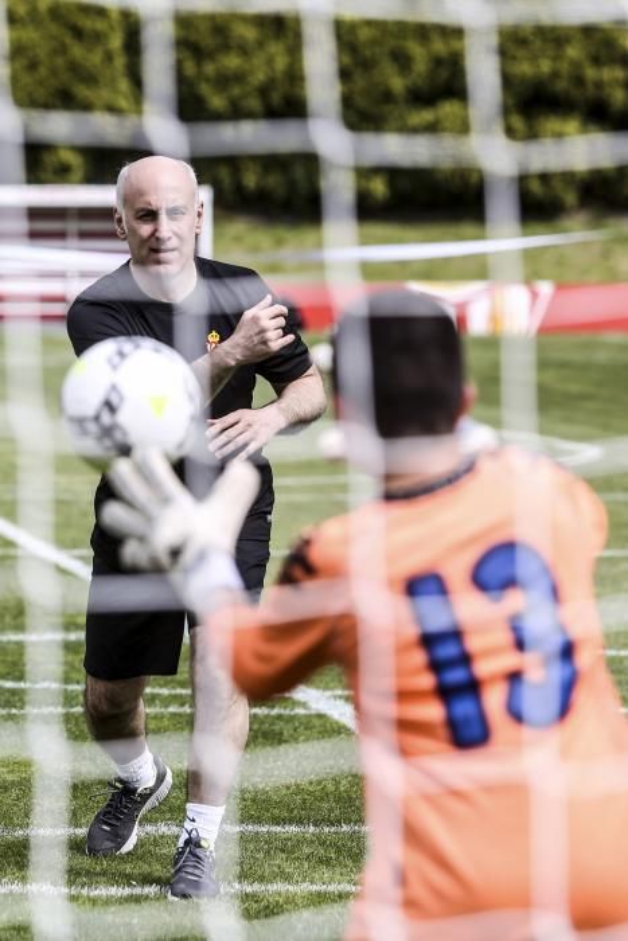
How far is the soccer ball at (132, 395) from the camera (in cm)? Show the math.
Opposite edges: (61, 403), (203, 403)
True size ≈ 26.6 cm
Apparent size = 203 - 61 = 142 px
Focal length ≈ 3410 px
Distance from the camera = focal length · true size / apparent size = 3410 · 26.6 / 142 = 638.8 cm
